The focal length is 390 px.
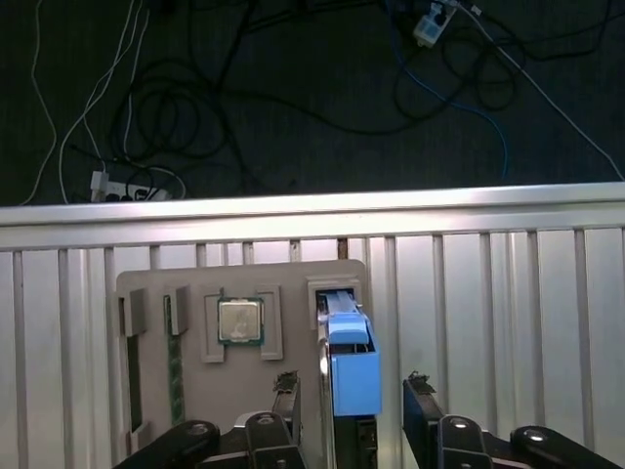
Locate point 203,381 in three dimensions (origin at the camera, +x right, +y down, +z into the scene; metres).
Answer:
(-0.089, 0.116, 0.314)

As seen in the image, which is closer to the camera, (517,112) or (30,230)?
(30,230)

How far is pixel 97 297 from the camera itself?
324 mm

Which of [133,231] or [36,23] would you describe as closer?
[133,231]

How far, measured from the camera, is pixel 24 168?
117.5 centimetres

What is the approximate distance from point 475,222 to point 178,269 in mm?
249

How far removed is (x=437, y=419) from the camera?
112mm

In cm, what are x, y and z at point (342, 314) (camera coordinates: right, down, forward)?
(1.4, 3.6, 18.4)

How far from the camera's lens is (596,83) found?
3.739 feet

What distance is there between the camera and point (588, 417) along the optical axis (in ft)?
1.041

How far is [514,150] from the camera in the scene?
3.740ft

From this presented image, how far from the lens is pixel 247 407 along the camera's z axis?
314mm

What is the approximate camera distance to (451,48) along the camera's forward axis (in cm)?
114.2

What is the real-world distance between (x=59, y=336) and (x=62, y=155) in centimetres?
106.2

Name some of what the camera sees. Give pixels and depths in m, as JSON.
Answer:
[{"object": "square processor chip", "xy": [239, 320], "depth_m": 0.303}, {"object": "ribbed metal table", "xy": [488, 293], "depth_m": 0.320}, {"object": "disk", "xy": [352, 365], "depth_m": 0.163}, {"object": "grey holder plate", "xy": [293, 282], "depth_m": 0.315}, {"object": "thin memory stick", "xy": [176, 357], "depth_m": 0.303}]

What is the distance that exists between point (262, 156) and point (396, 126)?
0.409m

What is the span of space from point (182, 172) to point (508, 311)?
1031 mm

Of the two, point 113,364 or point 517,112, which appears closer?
point 113,364
